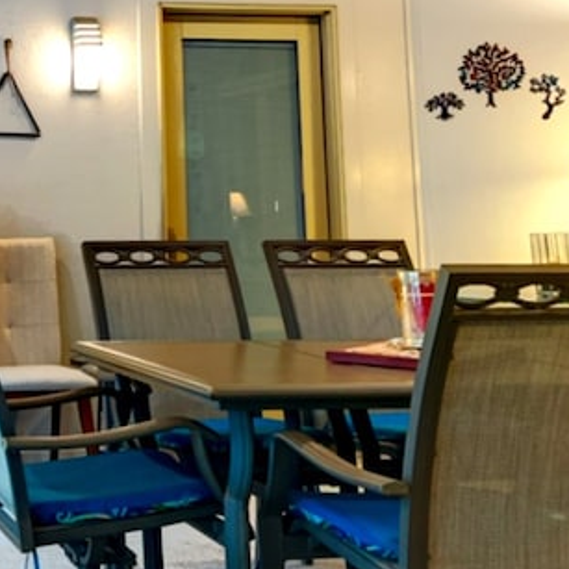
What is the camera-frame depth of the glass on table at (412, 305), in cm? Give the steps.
Opposite edges: (414, 270), (410, 349)
Real span across the view ≈ 18.0 cm
Apparent span = √((414 - 410)² + (349 - 270)²) = 79 px
Focal length ≈ 1080 px
Depth = focal length · real span / apparent span = 1080 · 18.0 / 79 = 246.1 cm
